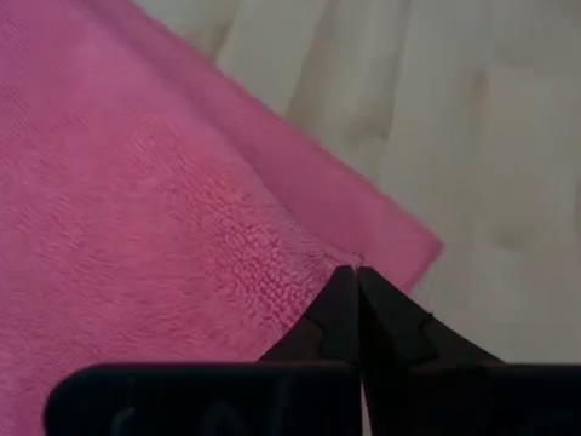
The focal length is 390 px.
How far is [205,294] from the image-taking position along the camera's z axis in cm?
15.0

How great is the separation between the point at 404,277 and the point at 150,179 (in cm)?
11.3

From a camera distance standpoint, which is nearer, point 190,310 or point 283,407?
point 283,407

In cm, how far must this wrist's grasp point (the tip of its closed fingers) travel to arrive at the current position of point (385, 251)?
5.9

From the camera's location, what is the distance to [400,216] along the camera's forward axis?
0.171 meters

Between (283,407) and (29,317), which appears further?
(29,317)

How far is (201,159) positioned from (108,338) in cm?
7.8

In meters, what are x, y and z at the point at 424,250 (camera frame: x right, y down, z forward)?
(0.058, 0.014, 0.165)

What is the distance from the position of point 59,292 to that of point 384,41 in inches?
7.73

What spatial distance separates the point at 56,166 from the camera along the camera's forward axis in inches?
6.69

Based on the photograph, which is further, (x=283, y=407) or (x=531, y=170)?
(x=531, y=170)

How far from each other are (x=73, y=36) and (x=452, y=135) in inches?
7.44

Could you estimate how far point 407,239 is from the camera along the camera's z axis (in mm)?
166

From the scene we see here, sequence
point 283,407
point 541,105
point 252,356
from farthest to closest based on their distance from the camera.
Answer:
1. point 541,105
2. point 252,356
3. point 283,407

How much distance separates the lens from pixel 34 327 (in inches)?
5.77

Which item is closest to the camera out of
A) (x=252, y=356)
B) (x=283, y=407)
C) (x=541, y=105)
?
(x=283, y=407)

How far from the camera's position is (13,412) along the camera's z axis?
135mm

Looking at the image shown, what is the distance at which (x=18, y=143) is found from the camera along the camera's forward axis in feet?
0.569

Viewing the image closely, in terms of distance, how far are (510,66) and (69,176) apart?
0.229 m

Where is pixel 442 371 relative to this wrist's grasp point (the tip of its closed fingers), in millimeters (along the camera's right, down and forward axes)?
(1, 0, -58)

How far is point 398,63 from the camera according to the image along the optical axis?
20.8 centimetres

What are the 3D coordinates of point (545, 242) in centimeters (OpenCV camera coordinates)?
(11.7, 1.1, 17.0)

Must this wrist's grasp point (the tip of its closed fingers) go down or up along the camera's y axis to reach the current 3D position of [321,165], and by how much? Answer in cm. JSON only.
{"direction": "up", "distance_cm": 4.4}

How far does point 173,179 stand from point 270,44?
95 millimetres

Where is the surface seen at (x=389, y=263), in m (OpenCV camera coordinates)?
(0.042, 0.019, 0.161)

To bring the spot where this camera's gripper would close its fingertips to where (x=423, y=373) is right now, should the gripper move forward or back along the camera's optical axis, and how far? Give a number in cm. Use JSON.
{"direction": "back", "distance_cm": 5.4}

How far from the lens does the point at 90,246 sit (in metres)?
0.157
